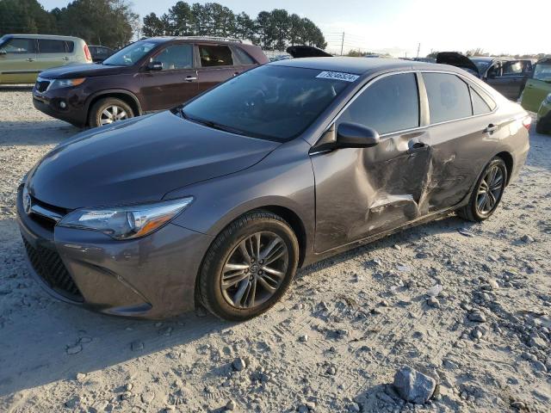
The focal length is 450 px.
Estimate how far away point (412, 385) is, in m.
2.410
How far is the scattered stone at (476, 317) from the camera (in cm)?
310.2
